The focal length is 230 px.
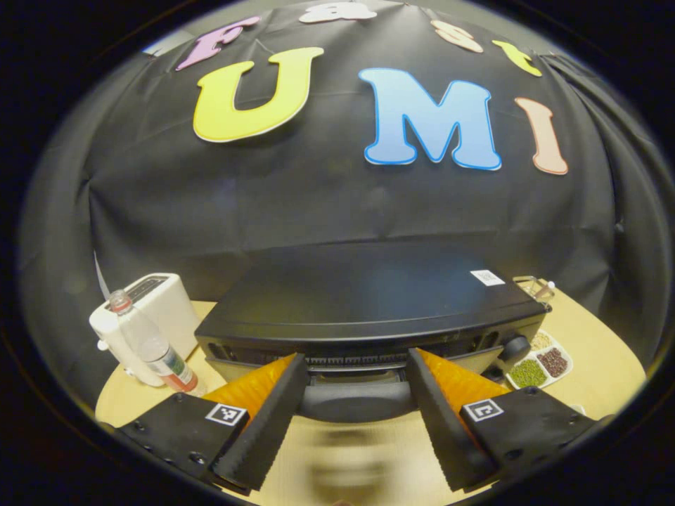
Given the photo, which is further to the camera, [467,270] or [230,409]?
[467,270]

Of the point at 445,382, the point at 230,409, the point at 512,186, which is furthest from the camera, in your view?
the point at 512,186

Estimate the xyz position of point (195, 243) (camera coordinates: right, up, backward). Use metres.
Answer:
(-0.384, 0.030, -0.517)

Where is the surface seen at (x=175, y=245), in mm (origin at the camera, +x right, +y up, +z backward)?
(-464, 26, -521)

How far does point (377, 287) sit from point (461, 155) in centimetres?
42.0

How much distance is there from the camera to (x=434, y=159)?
1.378 feet

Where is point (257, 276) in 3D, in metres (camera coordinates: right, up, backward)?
(-0.106, -0.035, -0.283)

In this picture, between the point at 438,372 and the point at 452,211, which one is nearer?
the point at 438,372

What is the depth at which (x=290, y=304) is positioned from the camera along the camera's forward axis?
0.693 feet

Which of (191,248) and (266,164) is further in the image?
(191,248)

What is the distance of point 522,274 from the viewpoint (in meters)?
0.52

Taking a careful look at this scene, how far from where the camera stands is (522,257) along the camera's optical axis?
0.50m

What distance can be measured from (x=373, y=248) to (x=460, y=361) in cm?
25.1

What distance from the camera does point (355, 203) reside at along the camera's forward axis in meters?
0.47

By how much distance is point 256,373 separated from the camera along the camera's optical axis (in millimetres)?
111

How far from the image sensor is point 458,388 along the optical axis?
0.08m

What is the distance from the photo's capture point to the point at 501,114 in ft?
1.16

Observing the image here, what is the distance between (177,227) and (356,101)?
570mm

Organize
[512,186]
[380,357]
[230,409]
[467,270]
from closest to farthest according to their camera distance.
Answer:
[230,409] < [380,357] < [467,270] < [512,186]

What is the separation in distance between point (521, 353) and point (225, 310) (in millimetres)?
307

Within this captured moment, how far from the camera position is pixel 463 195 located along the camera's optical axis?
446 mm

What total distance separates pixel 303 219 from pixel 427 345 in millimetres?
401

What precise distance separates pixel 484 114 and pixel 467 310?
547 mm
